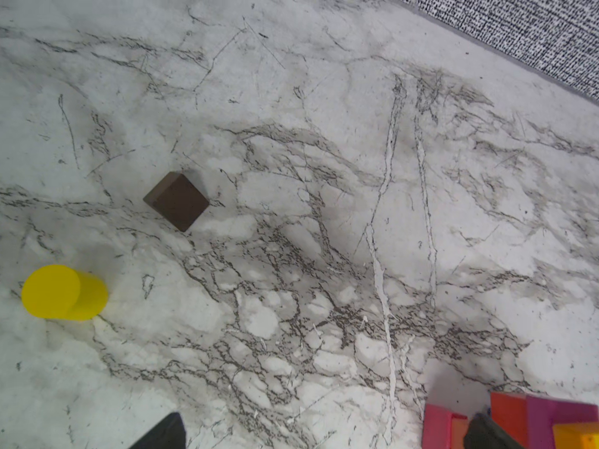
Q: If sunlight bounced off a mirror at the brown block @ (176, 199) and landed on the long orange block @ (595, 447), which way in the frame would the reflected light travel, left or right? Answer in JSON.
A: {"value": "right"}
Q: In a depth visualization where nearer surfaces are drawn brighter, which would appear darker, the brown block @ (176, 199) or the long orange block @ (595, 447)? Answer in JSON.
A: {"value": "the brown block"}
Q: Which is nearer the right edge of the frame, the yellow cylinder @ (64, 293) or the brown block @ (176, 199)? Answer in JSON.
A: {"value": "the brown block"}
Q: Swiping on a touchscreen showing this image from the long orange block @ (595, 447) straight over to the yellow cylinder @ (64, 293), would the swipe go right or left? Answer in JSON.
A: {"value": "left"}
